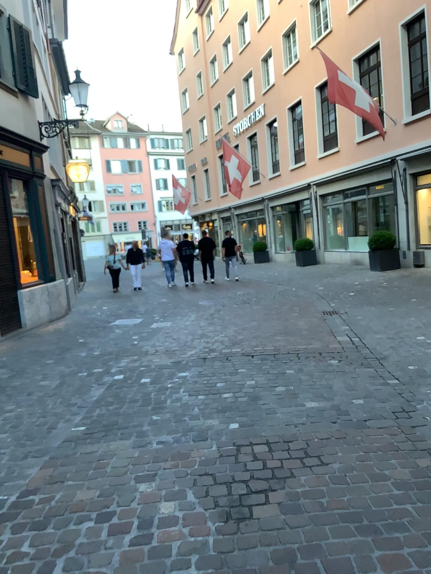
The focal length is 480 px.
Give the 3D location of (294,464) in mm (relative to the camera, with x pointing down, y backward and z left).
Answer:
(1030, -2699, -446)

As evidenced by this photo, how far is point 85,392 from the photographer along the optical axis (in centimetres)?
447

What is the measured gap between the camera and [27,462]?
311 cm

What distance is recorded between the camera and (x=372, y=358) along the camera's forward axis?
187 inches

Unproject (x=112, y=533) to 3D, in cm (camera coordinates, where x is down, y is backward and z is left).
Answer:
(116, -220, 47)

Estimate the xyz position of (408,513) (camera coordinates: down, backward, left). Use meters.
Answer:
(1.05, -2.17, -0.87)

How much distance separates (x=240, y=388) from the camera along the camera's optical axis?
4191 mm

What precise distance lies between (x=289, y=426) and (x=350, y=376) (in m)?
1.24

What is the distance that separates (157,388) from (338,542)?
2.62m

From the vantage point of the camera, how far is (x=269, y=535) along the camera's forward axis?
6.78 feet

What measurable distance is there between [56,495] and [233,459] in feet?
3.27

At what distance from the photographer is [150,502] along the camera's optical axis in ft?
7.97

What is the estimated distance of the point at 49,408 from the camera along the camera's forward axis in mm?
4121

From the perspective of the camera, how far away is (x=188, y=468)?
9.02 feet

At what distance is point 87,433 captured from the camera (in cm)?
348
